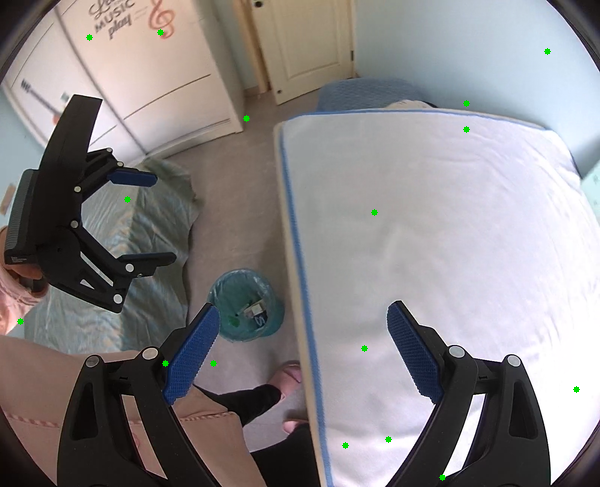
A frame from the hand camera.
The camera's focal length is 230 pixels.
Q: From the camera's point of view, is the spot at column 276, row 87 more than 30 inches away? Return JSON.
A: {"estimate": true}
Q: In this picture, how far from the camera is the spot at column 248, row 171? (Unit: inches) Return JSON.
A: {"estimate_in": 49.8}
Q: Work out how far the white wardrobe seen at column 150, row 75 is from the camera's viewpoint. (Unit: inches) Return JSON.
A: {"estimate_in": 34.5}
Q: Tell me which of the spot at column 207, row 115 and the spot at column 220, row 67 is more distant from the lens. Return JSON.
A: {"estimate": "spot at column 207, row 115"}
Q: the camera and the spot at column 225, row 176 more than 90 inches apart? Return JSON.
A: {"estimate": false}
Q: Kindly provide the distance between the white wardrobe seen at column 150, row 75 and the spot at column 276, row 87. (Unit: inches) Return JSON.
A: {"estimate_in": 35.6}
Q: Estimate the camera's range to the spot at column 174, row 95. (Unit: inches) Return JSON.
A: {"estimate_in": 42.9}
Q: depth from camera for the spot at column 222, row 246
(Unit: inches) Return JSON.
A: {"estimate_in": 42.4}
